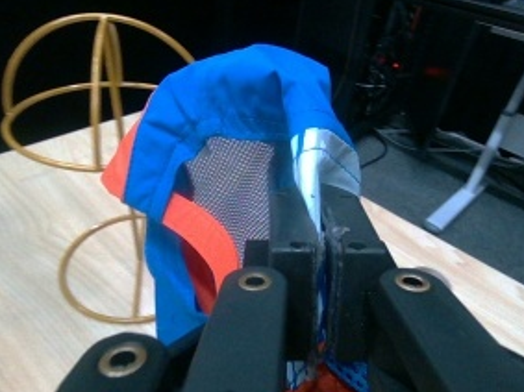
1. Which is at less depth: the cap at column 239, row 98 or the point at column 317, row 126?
point at column 317, row 126
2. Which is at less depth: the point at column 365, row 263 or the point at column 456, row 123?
point at column 365, row 263
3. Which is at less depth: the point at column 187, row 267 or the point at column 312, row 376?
point at column 312, row 376
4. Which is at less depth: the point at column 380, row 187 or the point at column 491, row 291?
point at column 491, row 291
